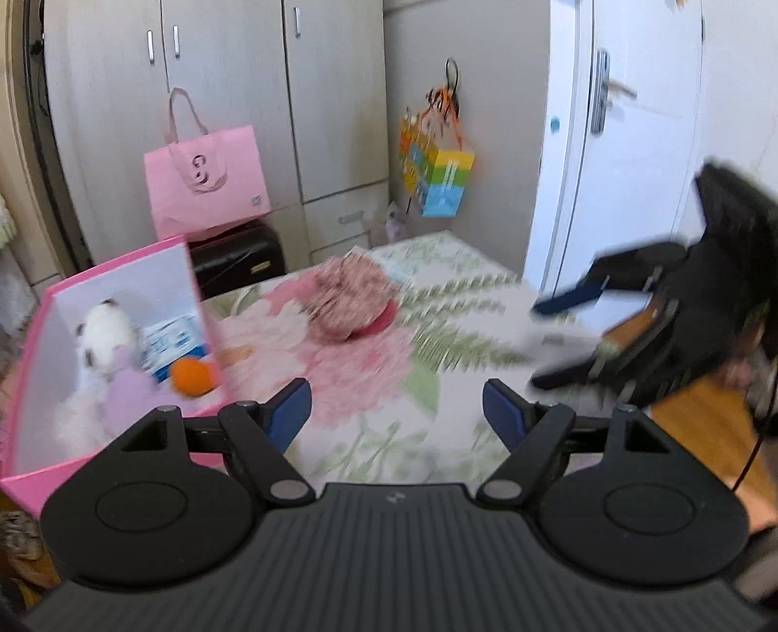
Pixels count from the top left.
> Width across the floral fabric pouch, please. Tell me briefly.
About 9.9 cm across.
> closer one? the pink box / the panda plush
Tell me briefly.
It's the panda plush.
> what is distance between the white door at (x=608, y=146) and the tissue pack at (x=170, y=341)
Tell me briefly.
Somewhere around 101.8 cm.
> Calculate the distance from the floral fabric pouch at (x=348, y=292) to the panda plush at (x=105, y=336). Tell me briefly.
approx 26.7 cm
> Order the tissue pack and the white door by distance to the camera: which is closest? Tell me briefly.
The tissue pack is in front.
> Which of the two, the pink paper bag at (x=207, y=183) or the floral fabric pouch, is further from the camera? Tell me briefly.
The pink paper bag is the farther one.
> Camera-to-colourful bag at (x=438, y=170) range? Tell me briefly.
Depth: 86.2 cm.
